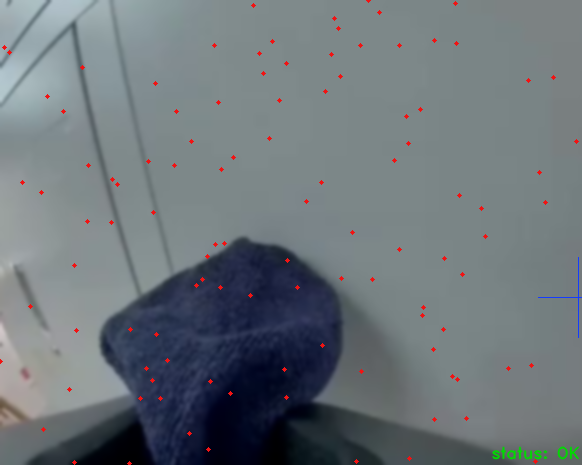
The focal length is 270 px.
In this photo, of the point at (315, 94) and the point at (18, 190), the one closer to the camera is the point at (315, 94).
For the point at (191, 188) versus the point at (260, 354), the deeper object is the point at (191, 188).
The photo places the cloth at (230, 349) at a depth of 6 centimetres.
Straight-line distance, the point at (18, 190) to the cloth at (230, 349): 24 centimetres.
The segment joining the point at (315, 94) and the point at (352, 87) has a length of 1 centimetre.
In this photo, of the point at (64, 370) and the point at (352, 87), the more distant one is the point at (64, 370).
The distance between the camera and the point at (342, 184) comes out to 9 centimetres.
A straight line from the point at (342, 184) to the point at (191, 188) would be 6 centimetres long.
